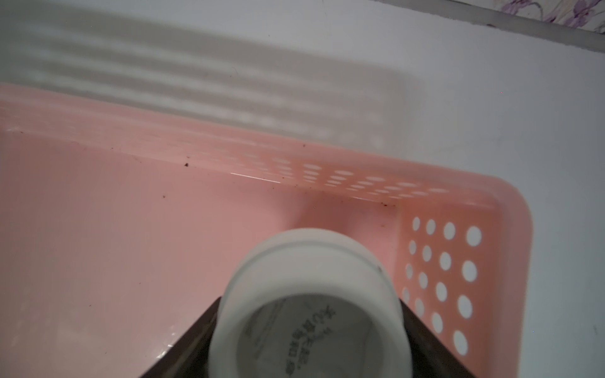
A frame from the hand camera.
> what depth is the basket located at 497,229 at
a. 2.4 centimetres
b. 8.8 centimetres
c. 4.6 centimetres
d. 1.2 centimetres
b
> Need depth of point 492,203 from the camera.
a. 13.8 centimetres
b. 21.6 centimetres
c. 5.7 centimetres
d. 8.8 centimetres
d
> Based on this photo, what's the distance between point 399,55 and the basket located at 497,229?
a. 7.4 centimetres
b. 30.2 centimetres
c. 14.9 centimetres
c
